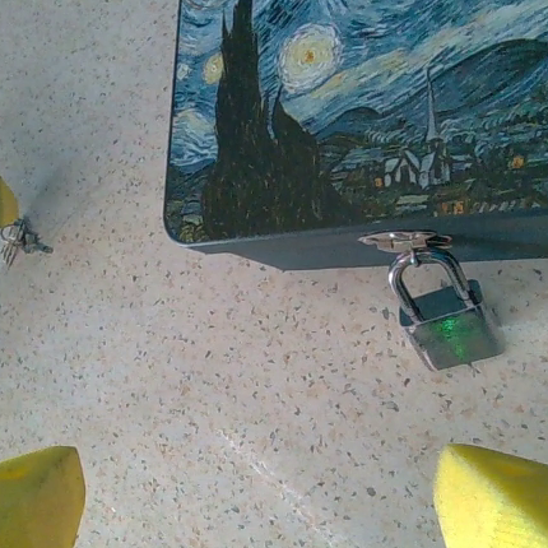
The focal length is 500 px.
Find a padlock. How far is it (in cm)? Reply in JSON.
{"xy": [450, 328], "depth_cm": 17.5}
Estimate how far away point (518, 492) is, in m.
0.070
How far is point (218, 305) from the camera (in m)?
0.264
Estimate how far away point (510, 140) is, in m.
0.126
